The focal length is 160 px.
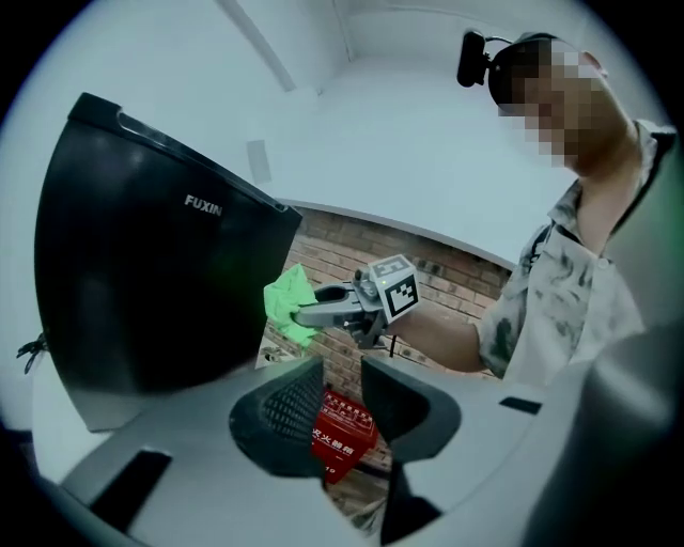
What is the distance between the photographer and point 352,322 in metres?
0.228

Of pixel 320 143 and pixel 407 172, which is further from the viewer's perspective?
pixel 320 143

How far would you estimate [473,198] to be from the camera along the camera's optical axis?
20.31 inches

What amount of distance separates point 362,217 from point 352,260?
21.5 centimetres

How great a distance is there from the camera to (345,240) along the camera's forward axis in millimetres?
824

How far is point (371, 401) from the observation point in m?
0.091

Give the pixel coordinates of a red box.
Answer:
(342,433)

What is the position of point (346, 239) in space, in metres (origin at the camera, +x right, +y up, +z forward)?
(0.025, 0.181, 0.822)

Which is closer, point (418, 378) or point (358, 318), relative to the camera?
point (418, 378)

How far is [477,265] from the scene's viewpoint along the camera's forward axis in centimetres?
62.0

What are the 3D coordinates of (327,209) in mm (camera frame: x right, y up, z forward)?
(-70, 319, 758)

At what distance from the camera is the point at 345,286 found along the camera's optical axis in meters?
0.275

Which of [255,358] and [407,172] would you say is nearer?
[255,358]

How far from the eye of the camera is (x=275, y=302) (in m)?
0.209

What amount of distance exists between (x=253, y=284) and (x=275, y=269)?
5.8cm

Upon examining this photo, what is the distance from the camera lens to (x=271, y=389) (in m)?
0.060

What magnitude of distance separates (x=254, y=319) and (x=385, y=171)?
74.0cm

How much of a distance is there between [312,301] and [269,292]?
6.3 centimetres
